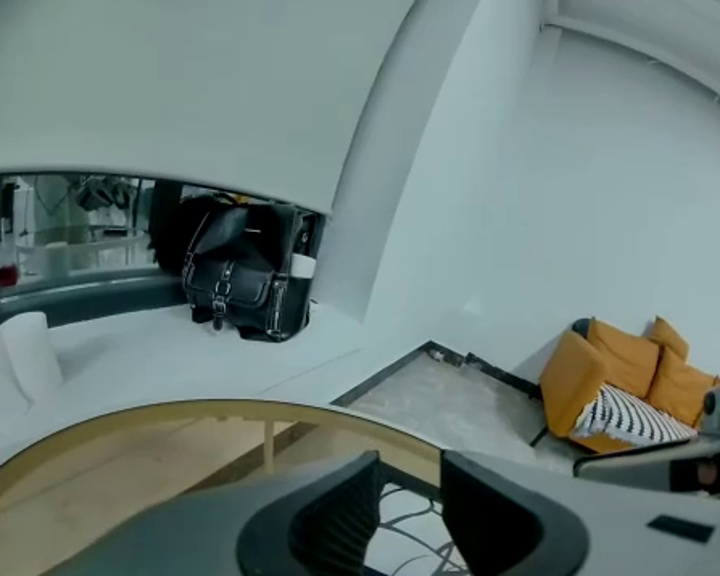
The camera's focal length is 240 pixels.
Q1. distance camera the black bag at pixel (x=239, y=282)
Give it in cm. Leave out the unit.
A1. 48.2

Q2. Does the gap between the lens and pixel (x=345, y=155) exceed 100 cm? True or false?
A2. false

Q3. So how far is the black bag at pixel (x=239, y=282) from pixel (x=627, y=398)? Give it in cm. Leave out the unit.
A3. 160.4

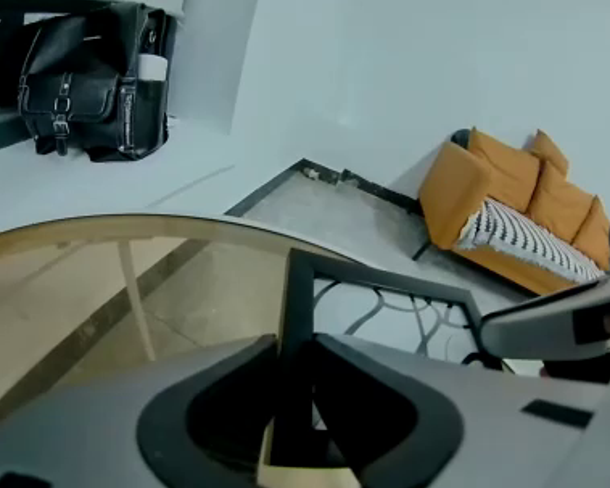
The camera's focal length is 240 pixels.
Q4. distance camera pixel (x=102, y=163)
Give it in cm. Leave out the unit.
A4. 34.3

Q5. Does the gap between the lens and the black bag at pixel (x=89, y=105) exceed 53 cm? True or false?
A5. false

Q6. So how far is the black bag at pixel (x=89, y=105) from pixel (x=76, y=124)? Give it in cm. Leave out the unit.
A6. 4.5

